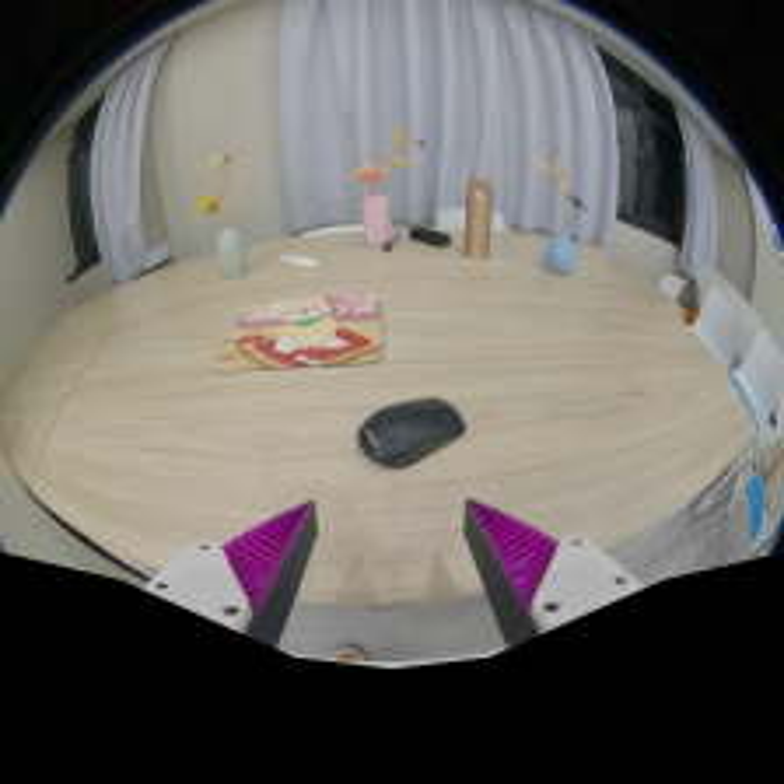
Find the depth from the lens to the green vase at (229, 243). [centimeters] The green vase at (229, 243) sits about 58.6cm away.
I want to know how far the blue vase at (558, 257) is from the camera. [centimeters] I'd say 62.0cm.
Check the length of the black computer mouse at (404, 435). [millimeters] I make the black computer mouse at (404, 435) about 99mm.
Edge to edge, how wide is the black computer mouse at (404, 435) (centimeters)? Maybe 5.0cm.
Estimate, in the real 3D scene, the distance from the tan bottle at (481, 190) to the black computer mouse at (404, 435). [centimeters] Somewhere around 61.6cm.
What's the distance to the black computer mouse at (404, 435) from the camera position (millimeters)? Estimated at 283mm.
